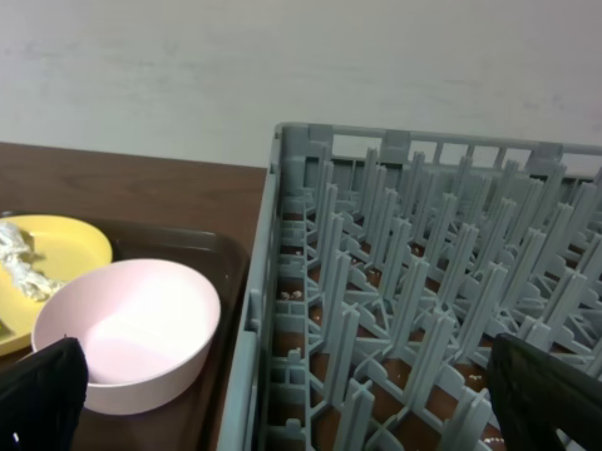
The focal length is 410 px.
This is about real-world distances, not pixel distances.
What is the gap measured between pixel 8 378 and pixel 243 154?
551 millimetres

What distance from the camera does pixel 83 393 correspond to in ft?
0.308

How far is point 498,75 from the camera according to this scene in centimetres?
53.8

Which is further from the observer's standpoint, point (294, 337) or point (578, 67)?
point (578, 67)

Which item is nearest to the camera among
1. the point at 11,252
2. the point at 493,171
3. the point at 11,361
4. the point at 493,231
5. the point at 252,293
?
the point at 252,293

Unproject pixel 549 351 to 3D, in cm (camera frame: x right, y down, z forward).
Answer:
(19.5, 9.9, 32.8)

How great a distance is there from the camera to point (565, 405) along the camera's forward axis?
0.240ft

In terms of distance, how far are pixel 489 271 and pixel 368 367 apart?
0.350 feet

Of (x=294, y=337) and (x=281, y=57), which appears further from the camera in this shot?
(x=281, y=57)

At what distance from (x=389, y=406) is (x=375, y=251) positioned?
175 millimetres

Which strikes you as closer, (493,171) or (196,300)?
(196,300)

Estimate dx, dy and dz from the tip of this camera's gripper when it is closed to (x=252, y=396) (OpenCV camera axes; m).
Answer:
(-0.016, 0.041, 0.084)

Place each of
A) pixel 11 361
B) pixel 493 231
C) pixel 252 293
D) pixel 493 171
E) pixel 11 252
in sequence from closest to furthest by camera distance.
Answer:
pixel 252 293
pixel 11 361
pixel 11 252
pixel 493 231
pixel 493 171

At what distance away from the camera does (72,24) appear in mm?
523

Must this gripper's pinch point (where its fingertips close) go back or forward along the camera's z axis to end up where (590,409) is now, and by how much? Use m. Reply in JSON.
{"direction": "back", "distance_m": 0.027}

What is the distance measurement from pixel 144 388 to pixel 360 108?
0.453m

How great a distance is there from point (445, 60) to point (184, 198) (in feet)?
1.241

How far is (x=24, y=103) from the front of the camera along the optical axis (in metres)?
0.580

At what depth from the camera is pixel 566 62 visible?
1.738 ft

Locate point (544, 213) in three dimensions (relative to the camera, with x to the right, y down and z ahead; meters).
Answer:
(0.282, -0.014, 0.485)

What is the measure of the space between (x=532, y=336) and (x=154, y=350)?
0.814ft

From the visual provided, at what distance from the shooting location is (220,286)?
0.369 meters

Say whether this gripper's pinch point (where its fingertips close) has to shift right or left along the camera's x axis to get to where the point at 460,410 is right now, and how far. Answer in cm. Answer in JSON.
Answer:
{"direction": "right", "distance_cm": 8.4}

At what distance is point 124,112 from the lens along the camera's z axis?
57.9 centimetres

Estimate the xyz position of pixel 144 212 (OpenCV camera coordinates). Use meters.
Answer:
(-0.184, -0.015, 0.468)

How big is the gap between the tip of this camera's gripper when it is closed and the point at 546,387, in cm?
5.4

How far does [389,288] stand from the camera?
352 mm
